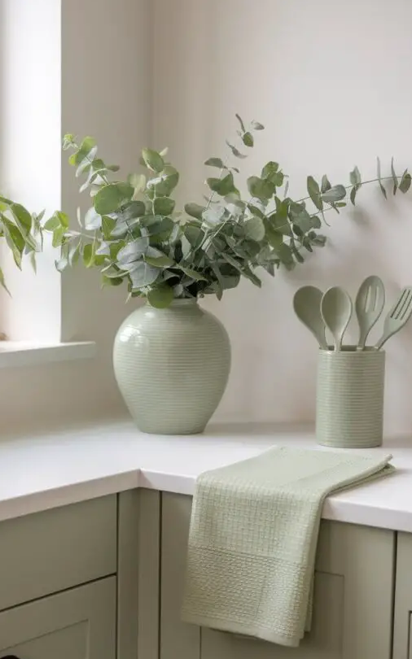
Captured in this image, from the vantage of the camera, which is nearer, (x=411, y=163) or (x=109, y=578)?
(x=109, y=578)

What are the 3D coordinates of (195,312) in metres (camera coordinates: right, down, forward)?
(-0.02, -0.03, 1.85)

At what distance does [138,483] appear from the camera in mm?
1557

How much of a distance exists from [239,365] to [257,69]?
619 millimetres

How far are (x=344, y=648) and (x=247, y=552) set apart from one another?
187mm

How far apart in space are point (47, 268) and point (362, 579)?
977 mm

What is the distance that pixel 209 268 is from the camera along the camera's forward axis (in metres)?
1.86

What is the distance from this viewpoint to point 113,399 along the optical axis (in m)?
2.20

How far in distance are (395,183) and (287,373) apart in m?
0.45

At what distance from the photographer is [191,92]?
2.17 meters

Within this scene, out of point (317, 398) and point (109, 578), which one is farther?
point (317, 398)

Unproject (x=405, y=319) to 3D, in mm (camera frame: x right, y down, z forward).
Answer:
(367, -19, 1842)

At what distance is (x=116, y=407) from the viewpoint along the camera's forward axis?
2197 mm

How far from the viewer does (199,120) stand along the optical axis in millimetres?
2166

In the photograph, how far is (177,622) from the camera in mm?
1546

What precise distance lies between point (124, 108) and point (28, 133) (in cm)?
23

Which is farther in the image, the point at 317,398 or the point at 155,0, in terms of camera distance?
the point at 155,0

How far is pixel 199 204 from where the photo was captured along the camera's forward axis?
7.14 ft

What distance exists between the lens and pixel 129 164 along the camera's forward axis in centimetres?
218

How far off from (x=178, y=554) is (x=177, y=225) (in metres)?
0.60

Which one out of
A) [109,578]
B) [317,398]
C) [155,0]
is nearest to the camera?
[109,578]

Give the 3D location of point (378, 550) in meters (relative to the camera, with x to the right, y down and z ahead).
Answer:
(0.23, 0.30, 1.35)

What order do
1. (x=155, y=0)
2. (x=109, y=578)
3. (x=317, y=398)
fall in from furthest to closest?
(x=155, y=0) → (x=317, y=398) → (x=109, y=578)
